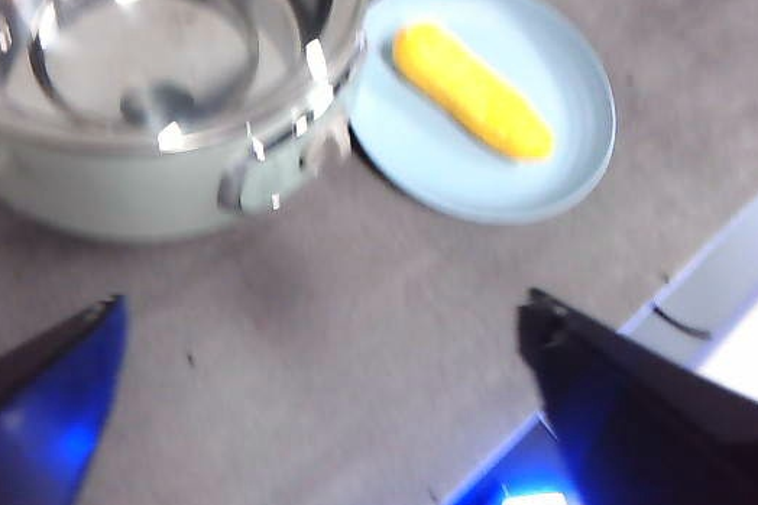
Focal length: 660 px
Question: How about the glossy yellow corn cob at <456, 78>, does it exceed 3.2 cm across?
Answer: Yes.

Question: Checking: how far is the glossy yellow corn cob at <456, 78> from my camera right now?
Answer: It's 45.7 cm away.

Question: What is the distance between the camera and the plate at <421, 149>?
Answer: It's 45.6 cm away.

